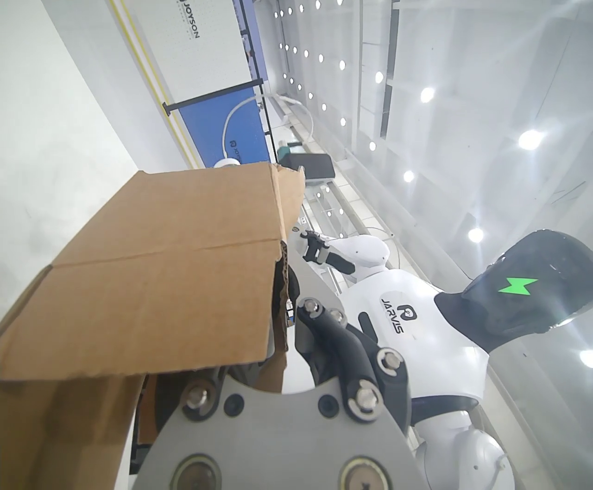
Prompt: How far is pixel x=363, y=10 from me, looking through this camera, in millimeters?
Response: Somewhere near 4060mm.

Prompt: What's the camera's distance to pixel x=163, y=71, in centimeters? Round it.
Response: That's 227cm.

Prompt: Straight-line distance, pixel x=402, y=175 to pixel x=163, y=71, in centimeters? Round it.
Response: Somewhere around 487cm.

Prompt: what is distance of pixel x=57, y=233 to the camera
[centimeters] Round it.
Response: Maybe 31cm.

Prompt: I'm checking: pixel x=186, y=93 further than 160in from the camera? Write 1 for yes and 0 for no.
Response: 0

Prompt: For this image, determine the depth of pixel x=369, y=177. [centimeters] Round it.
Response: I'd say 589cm.

